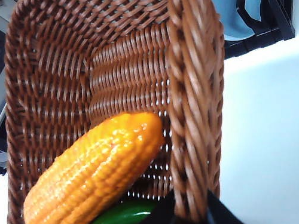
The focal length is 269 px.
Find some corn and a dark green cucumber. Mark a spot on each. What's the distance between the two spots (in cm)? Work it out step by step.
Corn: pixel (93, 174), depth ~ 15.3 cm
Dark green cucumber: pixel (114, 221), depth ~ 16.0 cm
Gap in the image plane ~ 3.1 cm
Depth gap = 16.0 - 15.3 = 0.7 cm
Distance = sqrt(gap in the image plane**2 + depth gap**2) = sqrt(3.1**2 + 0.7**2) = 3.2 cm
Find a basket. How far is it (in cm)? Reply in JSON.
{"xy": [66, 77], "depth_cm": 23.9}
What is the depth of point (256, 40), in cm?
42.9
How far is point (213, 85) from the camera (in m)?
0.120
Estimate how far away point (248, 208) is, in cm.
33.5
